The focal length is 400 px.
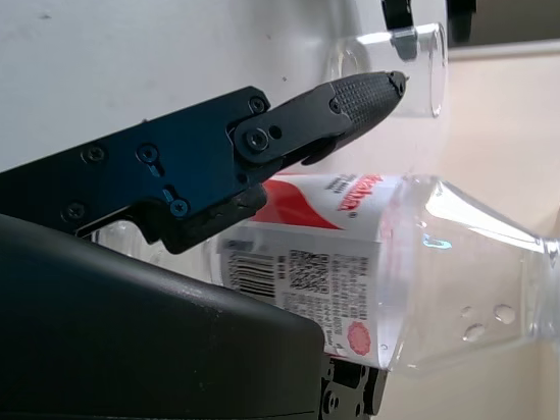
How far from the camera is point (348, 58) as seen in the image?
0.334m

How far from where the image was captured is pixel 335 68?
33.7cm

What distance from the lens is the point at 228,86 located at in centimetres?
23.3

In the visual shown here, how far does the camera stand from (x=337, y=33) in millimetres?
341
